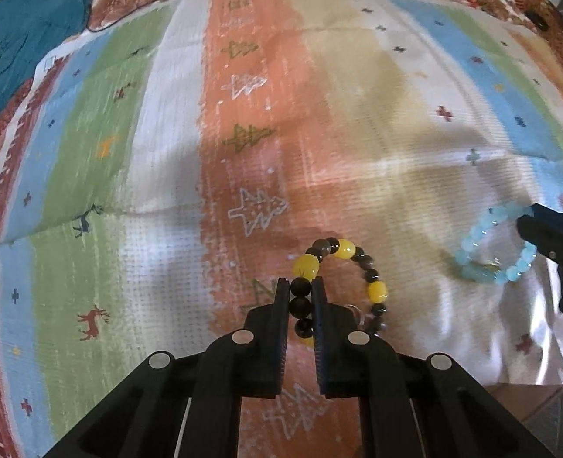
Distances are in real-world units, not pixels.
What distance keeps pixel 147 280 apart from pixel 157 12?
448 millimetres

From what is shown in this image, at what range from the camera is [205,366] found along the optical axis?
0.063 m

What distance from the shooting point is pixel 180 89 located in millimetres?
232

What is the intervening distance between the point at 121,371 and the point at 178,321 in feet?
0.207

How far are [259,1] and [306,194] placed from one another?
1.127 feet

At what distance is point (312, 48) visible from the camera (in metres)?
0.252

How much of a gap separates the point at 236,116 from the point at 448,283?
218 mm

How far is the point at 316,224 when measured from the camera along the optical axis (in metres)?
0.184

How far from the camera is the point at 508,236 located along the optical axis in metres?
0.170

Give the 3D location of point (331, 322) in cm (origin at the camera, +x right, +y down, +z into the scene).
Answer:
(1.7, 3.2, 8.5)

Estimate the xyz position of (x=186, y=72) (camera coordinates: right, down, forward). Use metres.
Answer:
(-0.105, -0.167, 0.241)

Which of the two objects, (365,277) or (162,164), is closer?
(365,277)

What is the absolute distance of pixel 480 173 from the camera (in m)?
0.187

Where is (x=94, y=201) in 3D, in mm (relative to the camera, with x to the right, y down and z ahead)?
(-162, -22, 190)

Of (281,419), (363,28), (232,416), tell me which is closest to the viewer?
(232,416)

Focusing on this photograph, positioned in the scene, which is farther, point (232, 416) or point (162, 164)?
point (162, 164)

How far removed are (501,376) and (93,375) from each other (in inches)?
12.46

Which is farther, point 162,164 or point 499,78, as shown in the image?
point 499,78

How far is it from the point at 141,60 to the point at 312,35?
217 millimetres

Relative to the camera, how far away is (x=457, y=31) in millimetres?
294

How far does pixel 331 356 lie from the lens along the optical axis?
7.0 cm

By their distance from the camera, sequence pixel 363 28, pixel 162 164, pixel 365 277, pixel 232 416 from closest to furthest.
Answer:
pixel 232 416, pixel 365 277, pixel 162 164, pixel 363 28

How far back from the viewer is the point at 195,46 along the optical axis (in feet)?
0.845
